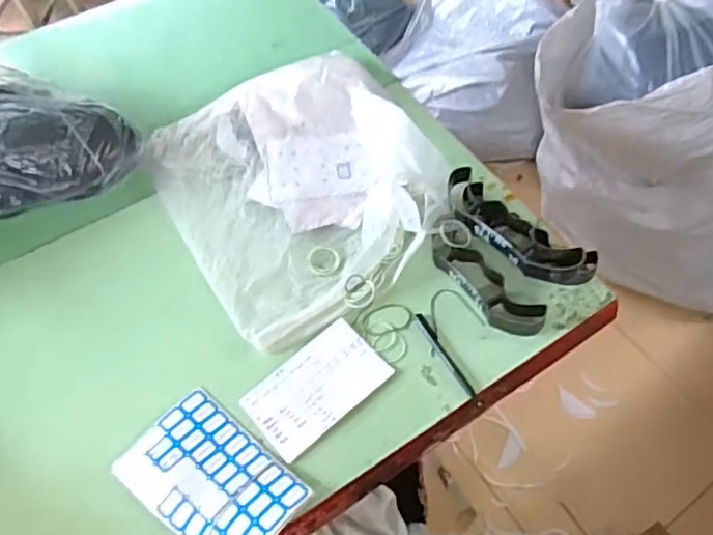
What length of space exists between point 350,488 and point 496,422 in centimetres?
83.2

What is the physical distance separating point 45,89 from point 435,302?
0.711 meters

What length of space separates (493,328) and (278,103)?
486mm

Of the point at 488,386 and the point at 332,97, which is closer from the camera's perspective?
the point at 488,386

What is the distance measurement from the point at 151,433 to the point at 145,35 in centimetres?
75.9

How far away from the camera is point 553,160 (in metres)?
1.587

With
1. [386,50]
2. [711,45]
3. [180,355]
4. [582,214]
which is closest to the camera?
[180,355]

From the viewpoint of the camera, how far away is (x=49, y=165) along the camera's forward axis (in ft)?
3.047

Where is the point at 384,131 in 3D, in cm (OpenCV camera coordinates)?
(4.6, -20.2, 95.3)

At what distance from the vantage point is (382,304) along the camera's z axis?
840 mm

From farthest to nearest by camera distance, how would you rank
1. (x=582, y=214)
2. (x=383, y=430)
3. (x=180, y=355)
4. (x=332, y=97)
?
(x=582, y=214) > (x=332, y=97) > (x=180, y=355) > (x=383, y=430)

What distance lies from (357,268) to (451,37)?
1236 millimetres

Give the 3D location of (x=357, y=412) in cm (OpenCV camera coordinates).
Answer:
(0.6, 16.6, 76.9)

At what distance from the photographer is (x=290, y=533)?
0.718 meters

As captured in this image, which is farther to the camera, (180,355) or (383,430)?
(180,355)

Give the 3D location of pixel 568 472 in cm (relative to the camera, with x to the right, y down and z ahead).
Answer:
(48.0, 45.7, 143.1)

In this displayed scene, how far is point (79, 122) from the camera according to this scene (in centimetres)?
95.0

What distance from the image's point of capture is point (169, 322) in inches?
34.28

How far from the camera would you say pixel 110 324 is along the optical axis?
885 mm

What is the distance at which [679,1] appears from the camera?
1.303 metres

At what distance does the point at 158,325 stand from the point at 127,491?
0.665 ft

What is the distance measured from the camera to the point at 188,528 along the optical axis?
0.715 m
